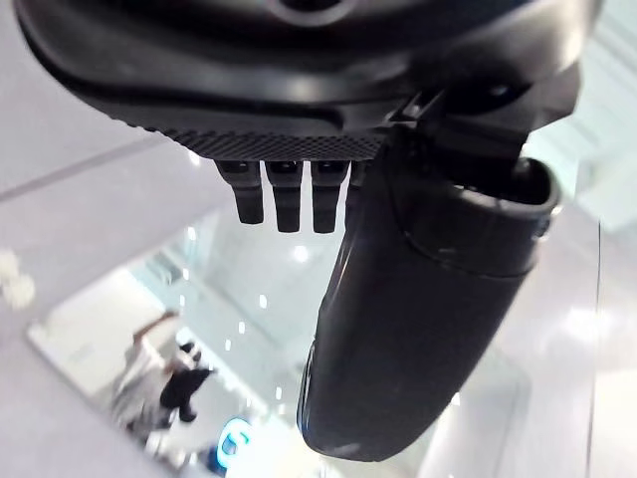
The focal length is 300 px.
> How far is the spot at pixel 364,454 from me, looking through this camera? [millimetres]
92 millimetres
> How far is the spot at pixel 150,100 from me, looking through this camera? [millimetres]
51 millimetres
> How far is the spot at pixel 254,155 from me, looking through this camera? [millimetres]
83 millimetres
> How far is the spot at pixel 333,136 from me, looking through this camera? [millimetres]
66 millimetres
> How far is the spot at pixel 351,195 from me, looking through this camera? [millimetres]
127 millimetres
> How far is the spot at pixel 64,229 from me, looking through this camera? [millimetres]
466 millimetres
